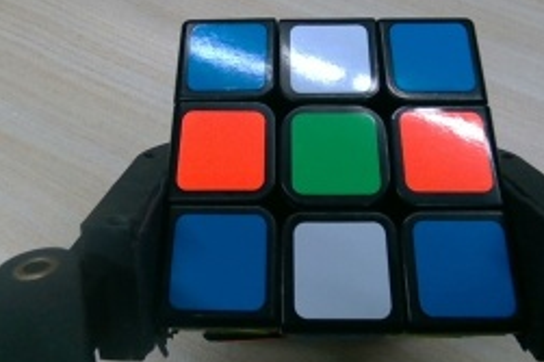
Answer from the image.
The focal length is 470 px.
I'm curious how wide the puzzle cube is. -> About 58 mm
